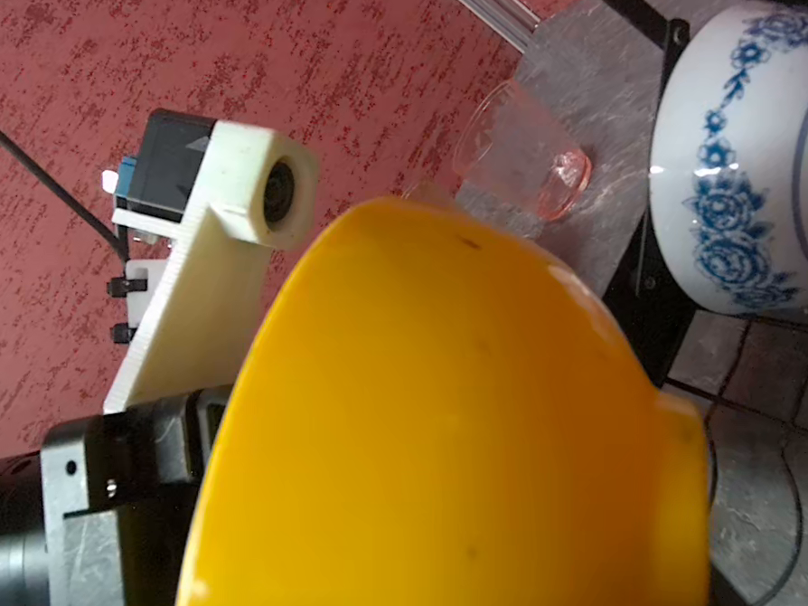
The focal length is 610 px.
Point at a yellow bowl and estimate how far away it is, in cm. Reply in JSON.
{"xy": [444, 592], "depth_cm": 6.8}
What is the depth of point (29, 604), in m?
0.16
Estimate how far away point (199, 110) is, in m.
0.69
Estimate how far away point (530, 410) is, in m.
0.08
